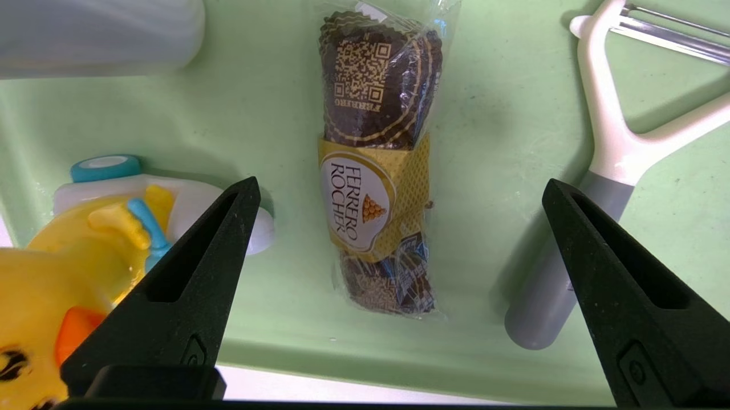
**The food @ (381, 56): how wide? Use cm. Roughly is fine. Reply in plain English.**
Around 4 cm across.

**What would the food @ (381, 56) measure tip to tip? Use cm. Roughly is fine. Reply in plain English.**
About 11 cm, I think.

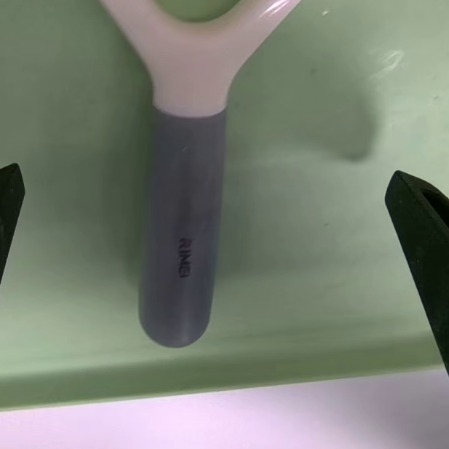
**The grey handle: how wide? Use cm. Roughly is fine. Reply in plain English.**
Around 2 cm across.

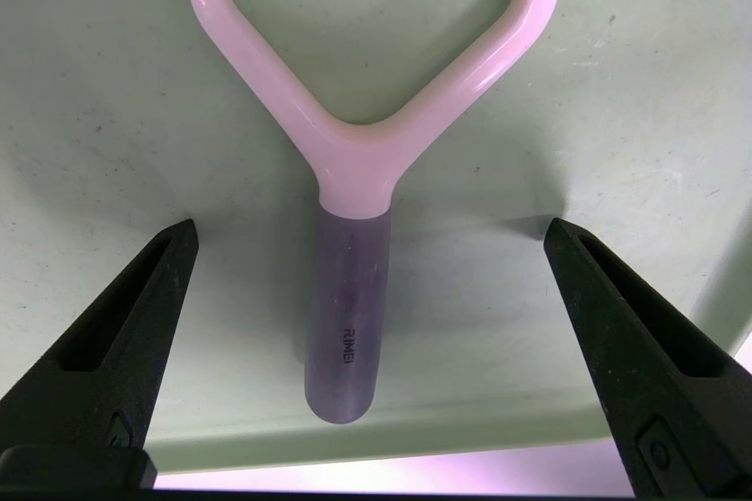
**The handle @ (350, 238): how wide? Use cm. Roughly is fine. Reply in plain English.**
Around 2 cm across.

